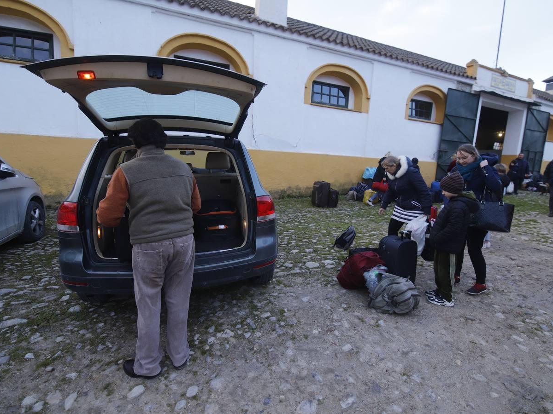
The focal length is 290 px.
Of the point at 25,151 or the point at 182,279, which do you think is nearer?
the point at 182,279

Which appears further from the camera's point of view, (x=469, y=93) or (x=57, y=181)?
(x=469, y=93)

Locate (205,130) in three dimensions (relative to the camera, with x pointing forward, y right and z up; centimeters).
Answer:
(316, -76, 82)

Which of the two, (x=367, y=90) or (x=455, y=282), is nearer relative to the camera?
(x=455, y=282)

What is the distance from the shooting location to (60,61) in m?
1.97

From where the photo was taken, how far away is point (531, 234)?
6.44 m

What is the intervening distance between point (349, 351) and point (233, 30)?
9624 millimetres

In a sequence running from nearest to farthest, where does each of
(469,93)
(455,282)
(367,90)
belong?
(455,282) → (367,90) → (469,93)

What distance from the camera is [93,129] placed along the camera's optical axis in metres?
8.05

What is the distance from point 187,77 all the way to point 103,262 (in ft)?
5.50

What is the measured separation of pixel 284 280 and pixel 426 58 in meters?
16.5

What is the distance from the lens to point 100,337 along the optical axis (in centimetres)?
252

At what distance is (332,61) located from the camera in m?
10.7

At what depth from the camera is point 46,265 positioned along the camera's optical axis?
13.3ft

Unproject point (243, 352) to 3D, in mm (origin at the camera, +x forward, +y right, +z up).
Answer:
(2369, -266, -1173)

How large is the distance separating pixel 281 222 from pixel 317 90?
6.59 m

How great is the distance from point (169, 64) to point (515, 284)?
4707mm

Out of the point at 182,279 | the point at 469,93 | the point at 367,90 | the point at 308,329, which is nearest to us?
the point at 182,279

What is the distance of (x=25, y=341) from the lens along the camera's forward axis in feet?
8.08

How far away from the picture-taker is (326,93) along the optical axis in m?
11.3

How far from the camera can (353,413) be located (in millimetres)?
1843

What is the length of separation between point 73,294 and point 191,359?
1852 mm

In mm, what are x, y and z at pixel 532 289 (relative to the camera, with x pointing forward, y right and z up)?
(3702, 3223, -1040)
